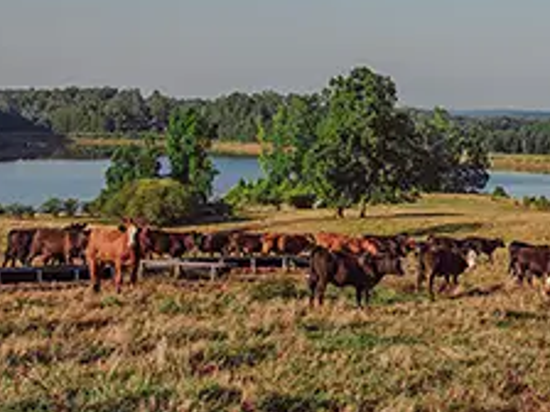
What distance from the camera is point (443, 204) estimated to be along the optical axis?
69.3m

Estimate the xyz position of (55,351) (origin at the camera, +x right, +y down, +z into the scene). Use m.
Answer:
(-2.74, 1.87, 13.53)

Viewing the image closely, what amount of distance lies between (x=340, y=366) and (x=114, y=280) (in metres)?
10.1

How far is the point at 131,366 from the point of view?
12670mm

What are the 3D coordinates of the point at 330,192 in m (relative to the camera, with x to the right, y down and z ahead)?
(3.13, -0.74, 54.42)

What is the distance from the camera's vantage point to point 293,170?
73.2 meters

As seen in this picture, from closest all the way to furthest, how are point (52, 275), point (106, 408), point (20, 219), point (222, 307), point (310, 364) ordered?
point (106, 408) < point (310, 364) < point (222, 307) < point (52, 275) < point (20, 219)

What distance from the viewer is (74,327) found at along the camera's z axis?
615 inches

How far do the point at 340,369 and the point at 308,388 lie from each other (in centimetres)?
105

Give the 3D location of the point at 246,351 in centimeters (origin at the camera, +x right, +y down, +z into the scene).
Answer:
(-34, 200, 1377)

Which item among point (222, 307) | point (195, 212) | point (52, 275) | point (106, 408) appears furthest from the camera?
point (195, 212)

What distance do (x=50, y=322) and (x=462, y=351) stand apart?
6316 mm

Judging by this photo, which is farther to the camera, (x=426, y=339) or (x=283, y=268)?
(x=283, y=268)

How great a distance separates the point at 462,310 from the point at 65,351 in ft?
25.1

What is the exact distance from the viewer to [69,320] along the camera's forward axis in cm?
1607

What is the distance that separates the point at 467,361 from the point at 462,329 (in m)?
2.91

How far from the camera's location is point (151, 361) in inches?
508

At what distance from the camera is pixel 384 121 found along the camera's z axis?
53921 millimetres

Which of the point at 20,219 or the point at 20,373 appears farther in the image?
the point at 20,219

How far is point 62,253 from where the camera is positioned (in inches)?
1017

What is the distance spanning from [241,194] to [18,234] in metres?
52.5

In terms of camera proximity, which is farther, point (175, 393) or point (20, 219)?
point (20, 219)

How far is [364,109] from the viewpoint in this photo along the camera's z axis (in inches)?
2115
